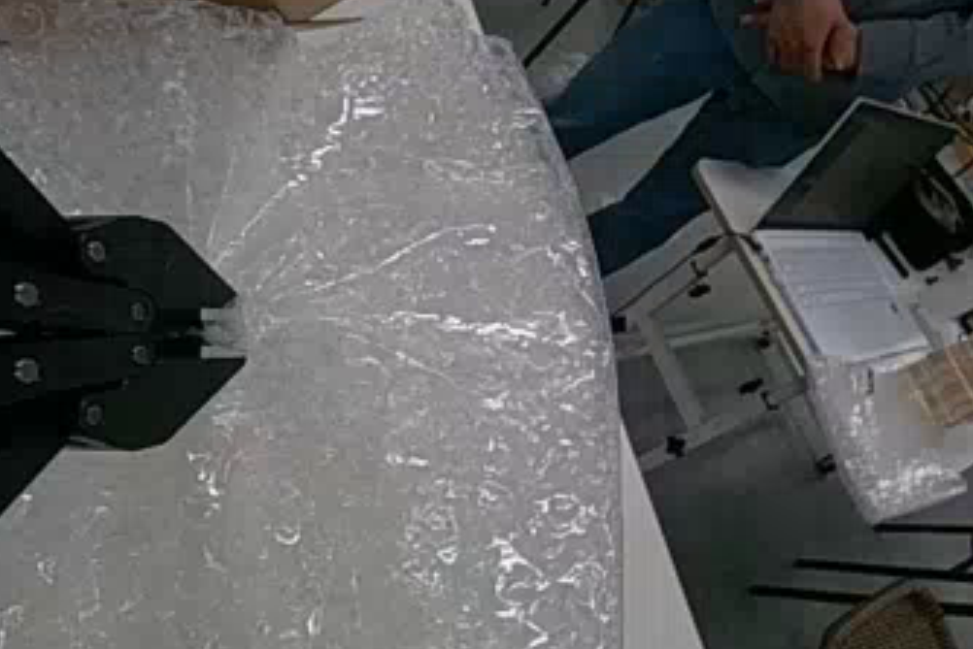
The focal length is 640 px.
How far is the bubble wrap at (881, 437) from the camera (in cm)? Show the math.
True size: about 20.9 cm
Edges: (845, 364), (916, 507)
Size in pixels = sqrt((916 - 845)^2 + (507 - 364)^2) = 160 px
Distance from the camera = focal length * true size / size in pixels = 640 * 20.9 / 160 = 83.6 cm
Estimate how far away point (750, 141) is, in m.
1.070
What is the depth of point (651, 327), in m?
1.229
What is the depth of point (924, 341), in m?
1.100
